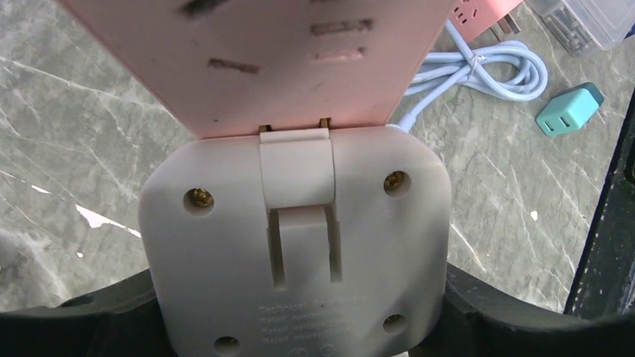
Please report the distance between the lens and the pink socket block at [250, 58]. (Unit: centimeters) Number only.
5.7
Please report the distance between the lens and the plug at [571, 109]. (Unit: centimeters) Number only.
33.8
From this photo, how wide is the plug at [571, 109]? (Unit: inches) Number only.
1.5
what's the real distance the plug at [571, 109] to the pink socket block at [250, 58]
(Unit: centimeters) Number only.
37.2
